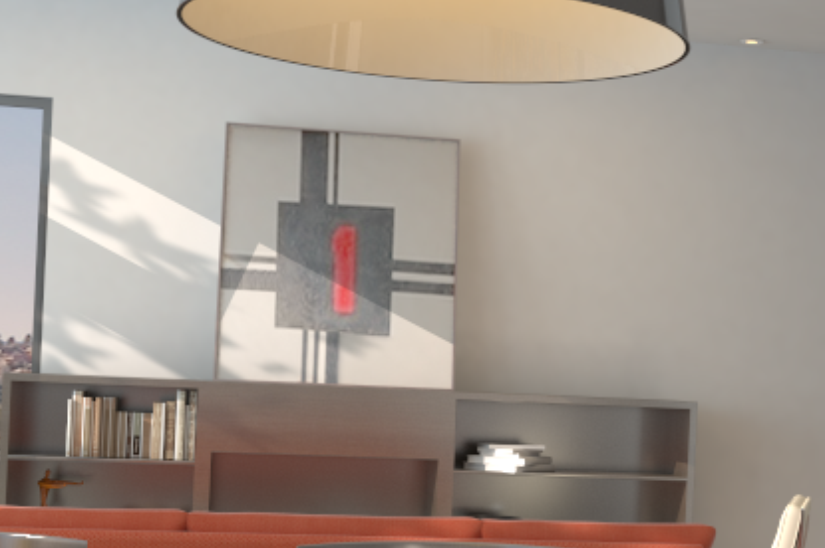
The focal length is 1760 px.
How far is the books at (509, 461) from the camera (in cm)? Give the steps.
Edge pixels: (465, 463), (553, 462)
Real size ~ 45.0 cm
Apparent size = sqrt((553 - 465)**2 + (463 - 462)**2) = 88 px
Distance from the camera = focal length * real size / apparent size = 1760 * 45.0 / 88 = 900.0 cm
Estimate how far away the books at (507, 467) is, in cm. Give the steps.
Edge pixels: (461, 469), (555, 468)
Real size ~ 48.2 cm
Apparent size = sqrt((555 - 461)**2 + (469 - 468)**2) = 94 px
Distance from the camera = focal length * real size / apparent size = 1760 * 48.2 / 94 = 902.5 cm
